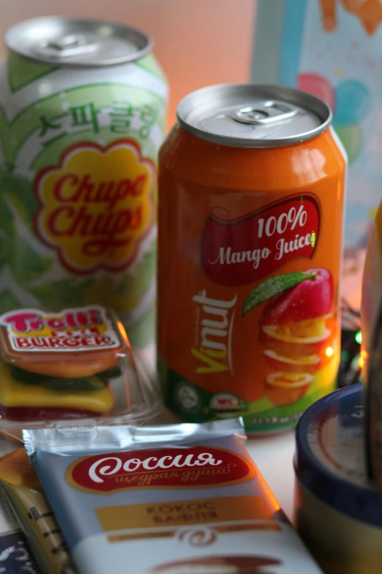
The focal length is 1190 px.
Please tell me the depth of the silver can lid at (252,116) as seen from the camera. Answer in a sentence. It's about 0.417 m away.
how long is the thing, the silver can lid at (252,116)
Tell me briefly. 0.054 m end to end.
